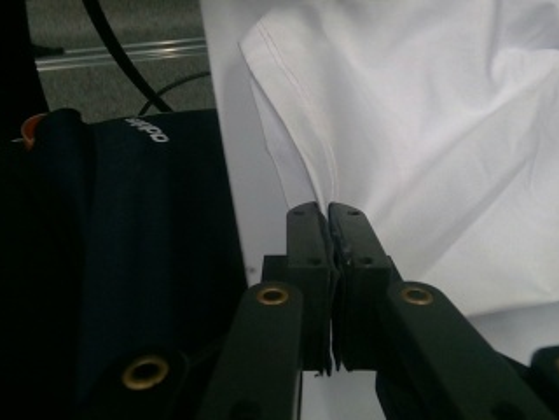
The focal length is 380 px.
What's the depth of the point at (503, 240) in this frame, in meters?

Around 0.150 m

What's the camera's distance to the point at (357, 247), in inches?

Around 3.3 in

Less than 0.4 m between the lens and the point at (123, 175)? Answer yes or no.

Yes

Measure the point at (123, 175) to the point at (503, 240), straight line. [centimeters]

Around 21.9 cm

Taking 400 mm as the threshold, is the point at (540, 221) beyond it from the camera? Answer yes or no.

No

